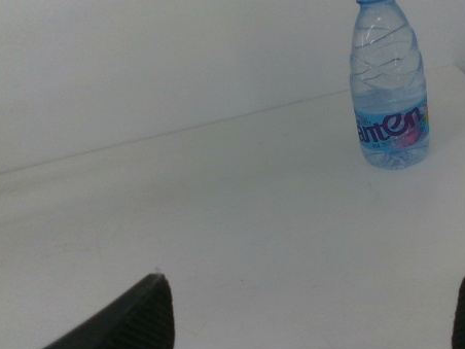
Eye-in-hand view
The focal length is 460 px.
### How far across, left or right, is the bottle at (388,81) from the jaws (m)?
Compared with the fingertips, the bottle at (388,81) sits off to the side by 0.076 metres to the right.

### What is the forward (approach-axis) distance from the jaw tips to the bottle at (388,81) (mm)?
Along the tool axis, the bottle at (388,81) sits beyond the tool tip by 299 millimetres.

